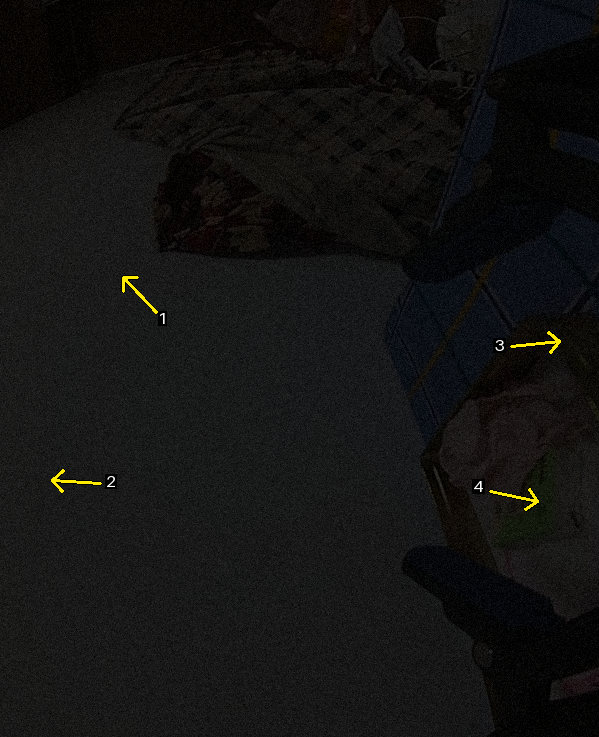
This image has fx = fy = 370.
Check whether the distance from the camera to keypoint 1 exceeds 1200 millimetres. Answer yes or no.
no

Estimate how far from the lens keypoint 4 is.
about 158 millimetres

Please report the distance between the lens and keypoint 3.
about 142 millimetres

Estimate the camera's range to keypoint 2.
about 338 millimetres

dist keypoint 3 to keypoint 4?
about 86 millimetres

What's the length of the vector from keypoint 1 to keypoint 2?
about 331 millimetres

